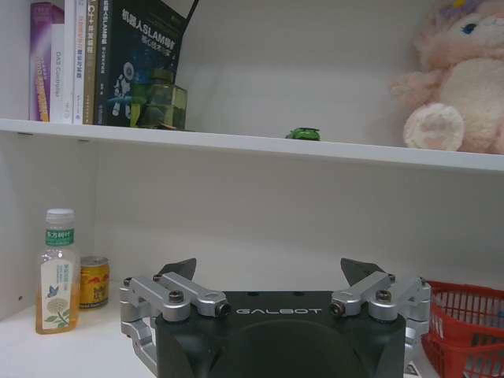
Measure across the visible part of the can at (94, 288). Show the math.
True span ~ 9.8 cm
Edge pixels: (94, 307), (95, 256)
Span in the image = sqrt((95 - 94)**2 + (307 - 256)**2) = 51 px
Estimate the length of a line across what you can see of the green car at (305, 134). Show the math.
True span ~ 4.9 cm
Edge pixels: (287, 134), (319, 134)
Span in the image = 319 - 287 = 32 px
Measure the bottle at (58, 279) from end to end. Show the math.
True span ~ 20.3 cm
Edge pixels: (56, 332), (62, 209)
Span in the image = sqrt((62 - 56)**2 + (332 - 209)**2) = 123 px
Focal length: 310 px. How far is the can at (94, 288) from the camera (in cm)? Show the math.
Depth = focal length * true span / span in the image = 310 * 9.8 / 51 = 59.6 cm
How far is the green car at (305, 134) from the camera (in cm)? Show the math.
Depth = focal length * true span / span in the image = 310 * 4.9 / 32 = 47.5 cm
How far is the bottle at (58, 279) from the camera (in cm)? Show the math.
Depth = focal length * true span / span in the image = 310 * 20.3 / 123 = 51.2 cm
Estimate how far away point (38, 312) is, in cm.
49.8
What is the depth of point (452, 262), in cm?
58.9
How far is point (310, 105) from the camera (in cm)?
61.6
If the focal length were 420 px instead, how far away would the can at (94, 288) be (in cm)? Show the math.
Depth = focal length * true span / span in the image = 420 * 9.8 / 51 = 80.7 cm
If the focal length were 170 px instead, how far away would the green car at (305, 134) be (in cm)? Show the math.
Depth = focal length * true span / span in the image = 170 * 4.9 / 32 = 26.0 cm
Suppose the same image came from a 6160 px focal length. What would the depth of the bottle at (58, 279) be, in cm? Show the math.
Depth = focal length * true span / span in the image = 6160 * 20.3 / 123 = 1016.7 cm
